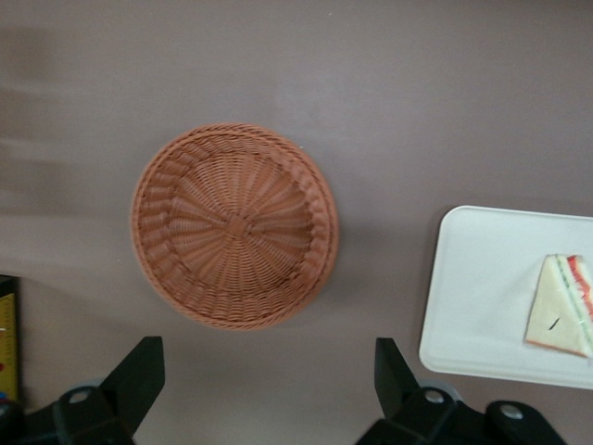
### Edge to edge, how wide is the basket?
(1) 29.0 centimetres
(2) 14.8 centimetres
1

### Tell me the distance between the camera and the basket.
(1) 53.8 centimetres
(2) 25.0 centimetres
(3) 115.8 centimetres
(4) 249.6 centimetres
1

